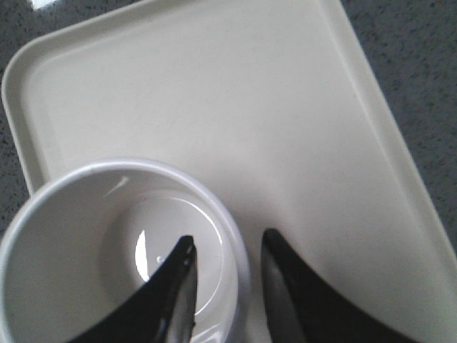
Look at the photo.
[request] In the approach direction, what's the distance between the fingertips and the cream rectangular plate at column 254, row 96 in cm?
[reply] 13.5 centimetres
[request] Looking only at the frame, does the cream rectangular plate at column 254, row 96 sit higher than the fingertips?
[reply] Yes
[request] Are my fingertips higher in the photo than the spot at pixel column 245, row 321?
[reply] Yes
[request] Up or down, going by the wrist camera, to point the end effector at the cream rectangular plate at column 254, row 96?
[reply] Up
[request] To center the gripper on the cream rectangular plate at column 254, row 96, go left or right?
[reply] Right
